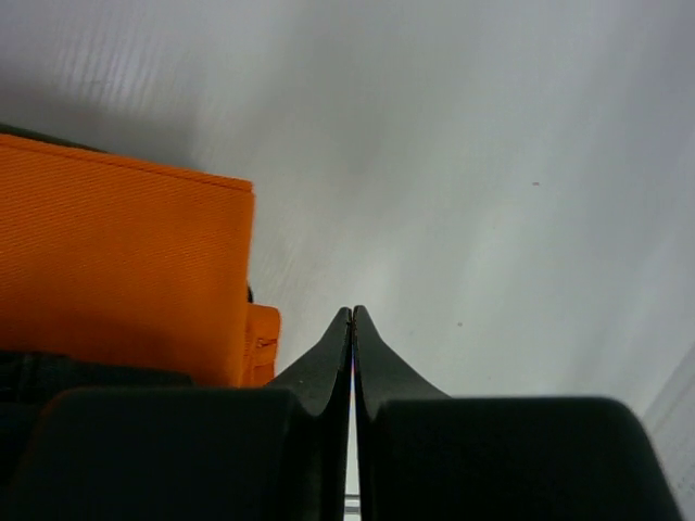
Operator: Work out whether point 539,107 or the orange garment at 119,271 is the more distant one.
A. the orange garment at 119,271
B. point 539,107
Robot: B
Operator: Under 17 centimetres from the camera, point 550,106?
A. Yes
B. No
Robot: B
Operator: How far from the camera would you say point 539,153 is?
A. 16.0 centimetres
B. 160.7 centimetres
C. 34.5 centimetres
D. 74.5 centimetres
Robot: C
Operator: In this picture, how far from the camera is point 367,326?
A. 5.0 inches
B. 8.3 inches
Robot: A
